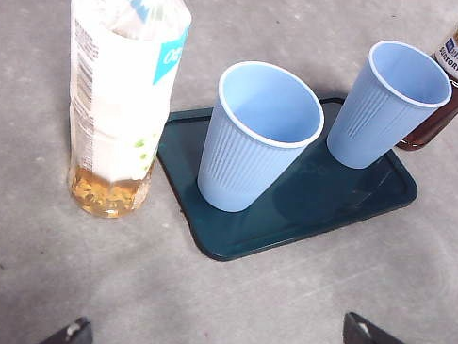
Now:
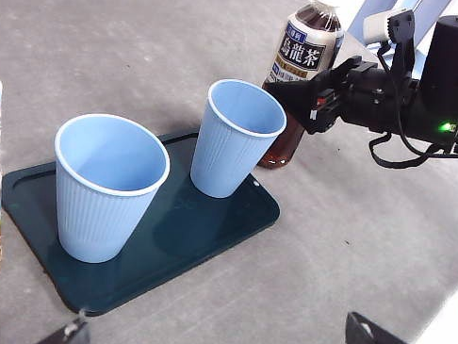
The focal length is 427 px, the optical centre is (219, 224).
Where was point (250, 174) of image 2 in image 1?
[391, 150]
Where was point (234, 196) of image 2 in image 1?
[369, 169]
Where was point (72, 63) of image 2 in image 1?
[224, 15]
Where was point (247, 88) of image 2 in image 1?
[412, 53]
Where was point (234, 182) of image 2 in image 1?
[375, 153]
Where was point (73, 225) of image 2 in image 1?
[216, 170]
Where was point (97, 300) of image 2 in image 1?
[226, 246]
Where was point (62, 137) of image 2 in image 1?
[226, 80]
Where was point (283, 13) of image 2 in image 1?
out of view
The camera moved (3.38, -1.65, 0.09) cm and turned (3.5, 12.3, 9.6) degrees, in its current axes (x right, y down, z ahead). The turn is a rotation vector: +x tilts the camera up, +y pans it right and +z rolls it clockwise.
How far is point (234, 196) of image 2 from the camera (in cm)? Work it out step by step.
Same point in image 1: (369, 169)
Lens distortion: small
Corrected for the turn = (369, 169) rotated by (-3.5, -12.3, -9.6) degrees = (263, 182)
Shift in x = 263 - 234 = 29 px
Pixels from centre = 263 - 219 = 44 px
Depth = (focal length × move right - pixels from centre × move ahead) / shift = (427 × 3.38 - 44 × 0.09) / 29 = (1443.26 - 3.96) / 29 = 1439.3 / 29 = 49.6 cm
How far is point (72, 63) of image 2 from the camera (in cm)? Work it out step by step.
Same point in image 1: (224, 15)
Lens distortion: small
Corrected for the turn = (224, 15) rotated by (-3.5, -12.3, -9.6) degrees = (99, 51)
Shift in x = 99 - 72 = 27 px
Pixels from centre = 99 - 219 = -120 px
Depth = (focal length × move right - pixels from centre × move ahead) / shift = (427 × 3.38 - (-120) × 0.09) / 27 = (1443.26 - (-10.8)) / 27 = 1454.06 / 27 = 53.9 cm
